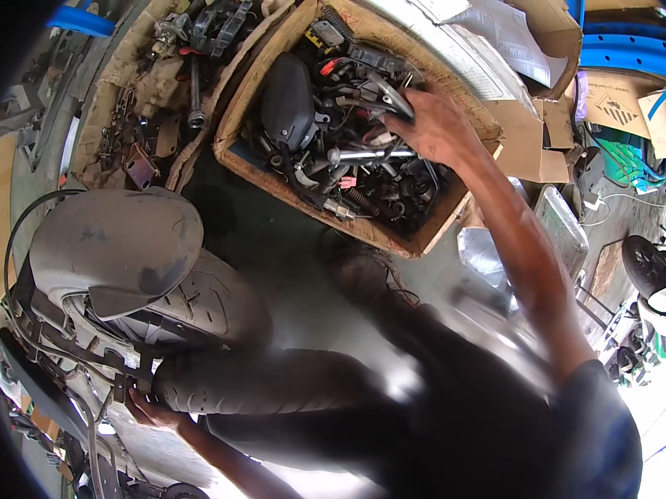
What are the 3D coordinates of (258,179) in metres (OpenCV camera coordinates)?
(-0.101, -0.094, 0.326)

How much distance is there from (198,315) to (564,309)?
410 mm

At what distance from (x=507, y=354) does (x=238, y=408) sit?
83.4 centimetres

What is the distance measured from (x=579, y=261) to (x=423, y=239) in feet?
2.28

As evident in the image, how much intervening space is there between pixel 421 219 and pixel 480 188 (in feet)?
0.60

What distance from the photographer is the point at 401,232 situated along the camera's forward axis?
1.407 feet

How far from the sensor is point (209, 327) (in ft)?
0.85

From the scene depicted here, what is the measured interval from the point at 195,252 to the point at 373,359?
27.69 inches

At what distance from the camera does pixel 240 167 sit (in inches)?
12.38

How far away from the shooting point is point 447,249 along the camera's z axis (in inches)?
20.77

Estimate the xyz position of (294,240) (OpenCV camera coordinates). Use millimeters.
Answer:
(-71, -16, 473)

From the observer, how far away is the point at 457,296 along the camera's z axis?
604 millimetres

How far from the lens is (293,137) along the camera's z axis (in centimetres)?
31.7

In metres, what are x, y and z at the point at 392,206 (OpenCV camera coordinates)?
(0.100, -0.075, 0.425)

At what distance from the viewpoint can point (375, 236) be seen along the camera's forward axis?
1.268 feet

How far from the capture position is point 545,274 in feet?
0.69

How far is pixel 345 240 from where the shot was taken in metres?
0.48
